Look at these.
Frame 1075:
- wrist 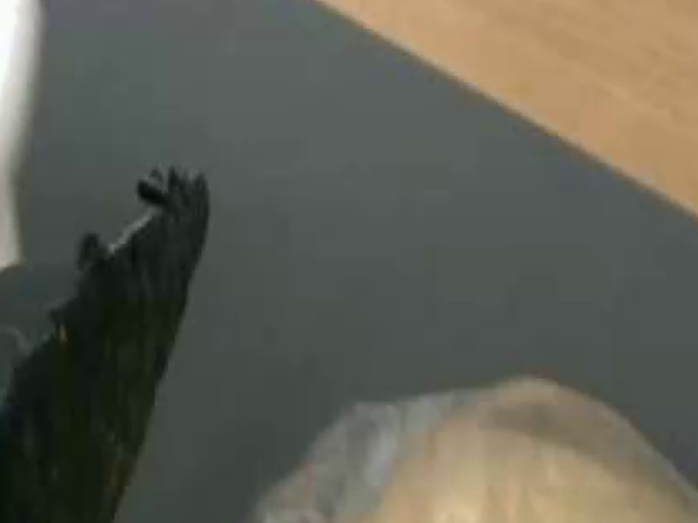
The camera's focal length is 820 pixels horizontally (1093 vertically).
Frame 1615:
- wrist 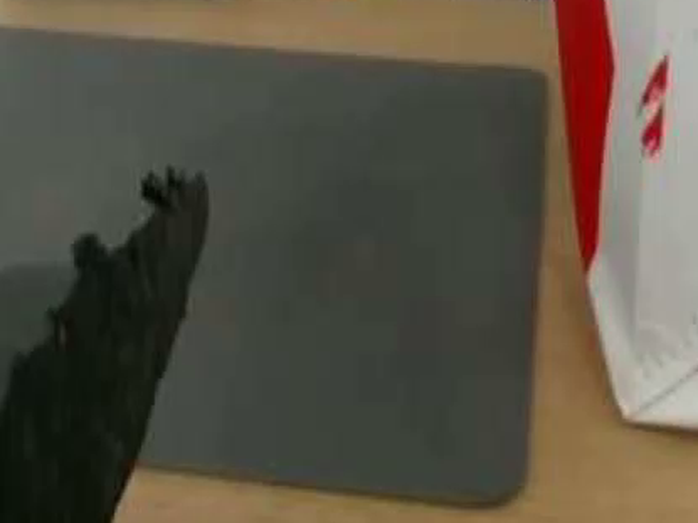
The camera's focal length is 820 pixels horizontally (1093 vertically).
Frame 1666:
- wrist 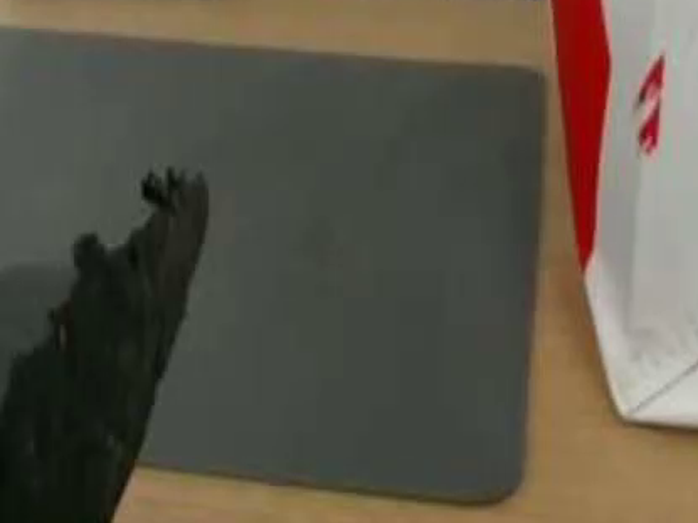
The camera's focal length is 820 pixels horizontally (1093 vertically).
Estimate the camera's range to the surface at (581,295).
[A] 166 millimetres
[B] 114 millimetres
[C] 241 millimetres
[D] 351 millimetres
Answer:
D
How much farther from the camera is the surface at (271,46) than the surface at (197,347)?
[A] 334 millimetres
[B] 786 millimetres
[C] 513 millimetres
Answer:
A
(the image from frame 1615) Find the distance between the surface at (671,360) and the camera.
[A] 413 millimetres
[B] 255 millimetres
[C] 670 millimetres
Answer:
B
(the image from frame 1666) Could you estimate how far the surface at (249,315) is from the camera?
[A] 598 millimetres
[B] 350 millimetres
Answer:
B
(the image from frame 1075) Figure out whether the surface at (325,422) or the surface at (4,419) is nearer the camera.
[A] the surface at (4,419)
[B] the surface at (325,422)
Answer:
A
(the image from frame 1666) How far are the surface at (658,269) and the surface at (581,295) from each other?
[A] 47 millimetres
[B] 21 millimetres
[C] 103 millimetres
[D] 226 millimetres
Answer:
C
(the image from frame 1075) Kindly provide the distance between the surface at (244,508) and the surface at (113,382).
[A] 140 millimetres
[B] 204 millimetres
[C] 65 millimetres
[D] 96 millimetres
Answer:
D
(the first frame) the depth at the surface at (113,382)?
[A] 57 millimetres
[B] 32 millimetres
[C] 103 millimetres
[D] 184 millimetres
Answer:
C
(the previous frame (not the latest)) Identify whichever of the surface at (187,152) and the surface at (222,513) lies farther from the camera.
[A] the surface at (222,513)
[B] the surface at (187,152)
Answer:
B
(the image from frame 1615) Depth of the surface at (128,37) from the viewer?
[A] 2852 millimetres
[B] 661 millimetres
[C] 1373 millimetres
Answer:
B
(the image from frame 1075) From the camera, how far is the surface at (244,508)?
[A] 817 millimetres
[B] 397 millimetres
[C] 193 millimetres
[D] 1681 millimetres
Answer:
C
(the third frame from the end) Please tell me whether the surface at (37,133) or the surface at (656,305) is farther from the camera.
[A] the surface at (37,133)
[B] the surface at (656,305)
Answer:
A
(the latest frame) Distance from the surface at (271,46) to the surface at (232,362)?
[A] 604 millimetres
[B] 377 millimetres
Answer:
B
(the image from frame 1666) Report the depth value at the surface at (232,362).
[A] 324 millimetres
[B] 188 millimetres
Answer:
A
